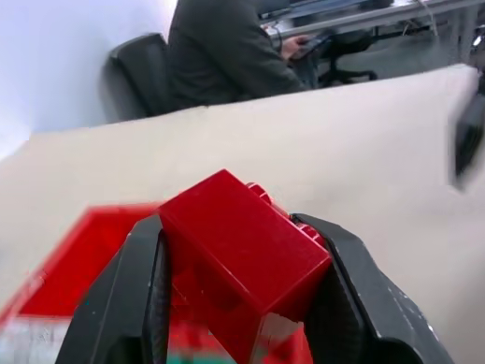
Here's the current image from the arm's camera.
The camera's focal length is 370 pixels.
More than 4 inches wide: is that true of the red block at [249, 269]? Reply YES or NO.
NO

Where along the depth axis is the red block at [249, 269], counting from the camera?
2.9 inches

